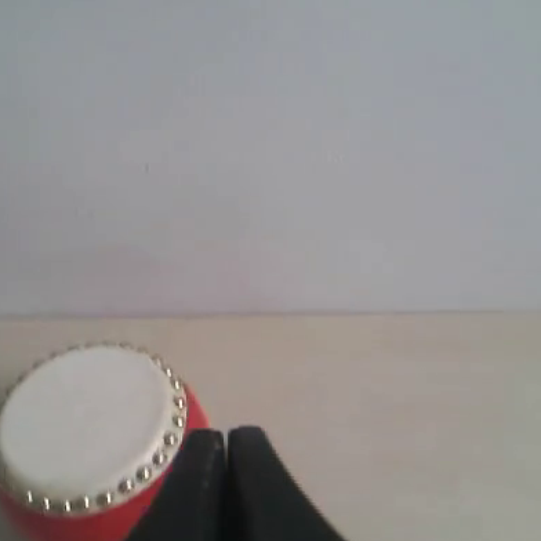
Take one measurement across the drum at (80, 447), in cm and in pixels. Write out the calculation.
Real size: about 12.7 cm
Endpoints: (21, 531), (148, 352)
Apparent size = sqrt((148 - 21)^2 + (531 - 352)^2) = 219 px
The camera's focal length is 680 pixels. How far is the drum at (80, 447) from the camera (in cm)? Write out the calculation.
Distance = focal length * real size / apparent size = 680 * 12.7 / 219 = 39.4 cm
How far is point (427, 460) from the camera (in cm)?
46.7
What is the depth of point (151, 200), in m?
0.49
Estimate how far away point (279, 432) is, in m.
0.50
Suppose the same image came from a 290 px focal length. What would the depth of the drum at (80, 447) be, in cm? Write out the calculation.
Distance = focal length * real size / apparent size = 290 * 12.7 / 219 = 16.8 cm
